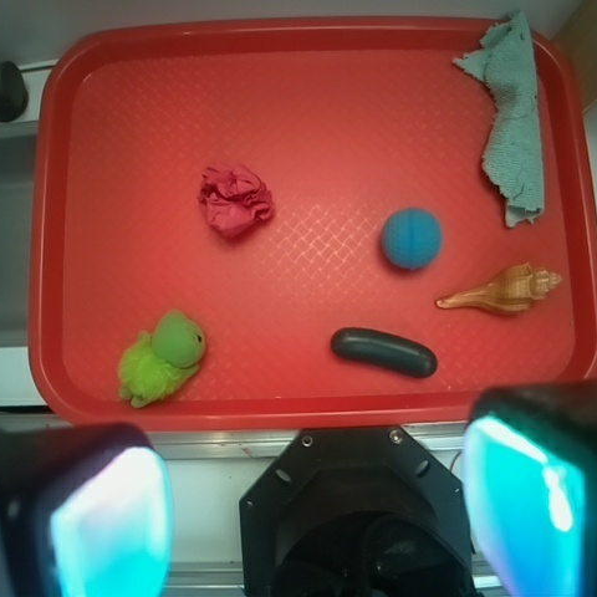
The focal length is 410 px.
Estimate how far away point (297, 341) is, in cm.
29.3
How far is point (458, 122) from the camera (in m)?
0.31
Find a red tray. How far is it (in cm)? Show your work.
Pixel: (316, 51)
Opposite edges: (33, 234), (594, 212)
Size in the image = sqrt((594 - 33)^2 + (234 - 212)^2) = 561 px
Actual size ≈ 40.8 cm
Depth = focal length * actual size / size in the image = 410 * 40.8 / 561 = 29.8 cm
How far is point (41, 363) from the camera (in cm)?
27.2
